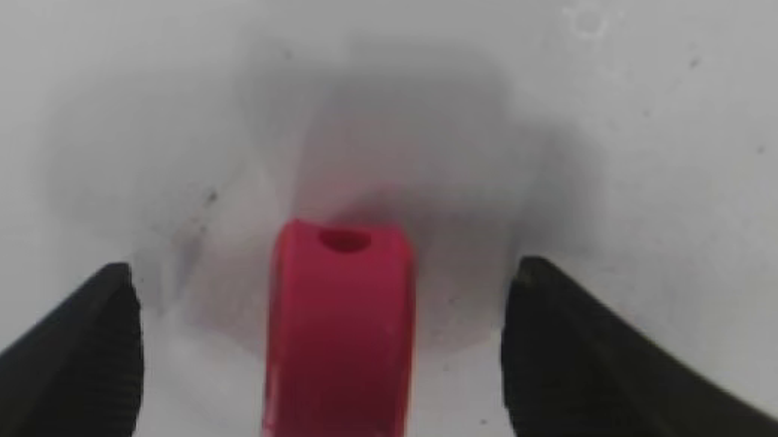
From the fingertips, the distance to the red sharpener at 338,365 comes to 2.5 centimeters.
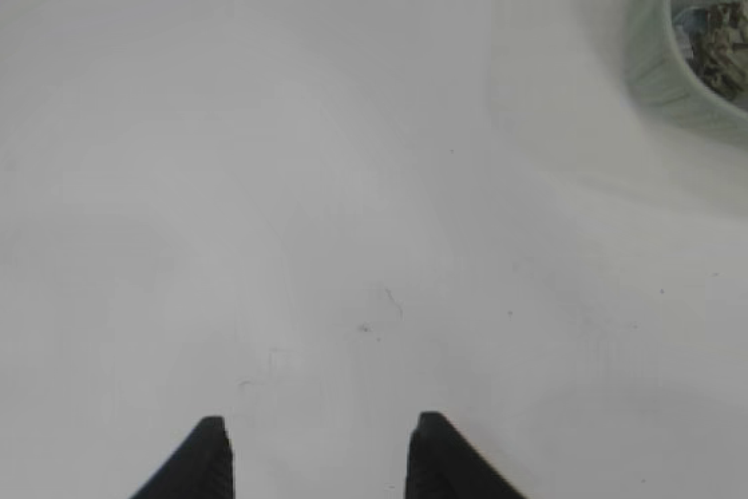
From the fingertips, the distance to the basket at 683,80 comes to 14.7 centimeters.
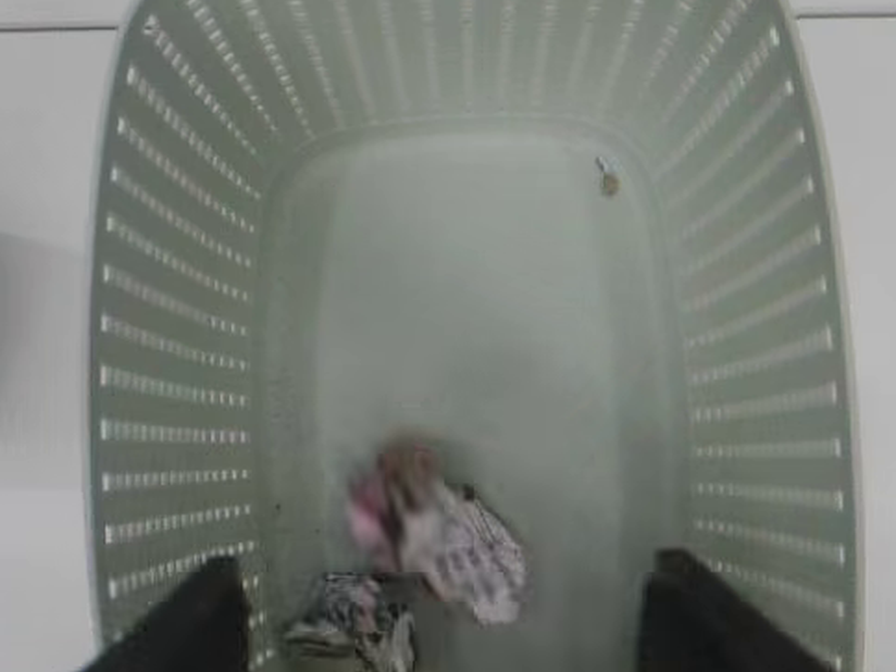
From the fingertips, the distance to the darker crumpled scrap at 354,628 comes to 14.3 centimeters.
